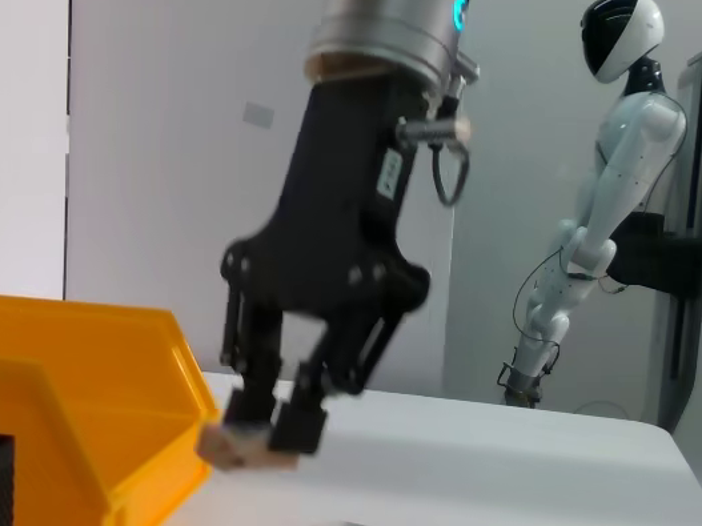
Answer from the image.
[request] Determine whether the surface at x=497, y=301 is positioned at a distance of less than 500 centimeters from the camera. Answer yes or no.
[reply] yes
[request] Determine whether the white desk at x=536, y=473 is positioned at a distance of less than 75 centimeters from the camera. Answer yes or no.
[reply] yes
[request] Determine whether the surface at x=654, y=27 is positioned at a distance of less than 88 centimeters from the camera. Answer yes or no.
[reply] no
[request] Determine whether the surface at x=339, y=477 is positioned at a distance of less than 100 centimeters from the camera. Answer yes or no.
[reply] yes
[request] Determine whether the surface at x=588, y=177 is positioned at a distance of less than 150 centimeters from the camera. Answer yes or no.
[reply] no
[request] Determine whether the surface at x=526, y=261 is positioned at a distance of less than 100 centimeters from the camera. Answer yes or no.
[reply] no
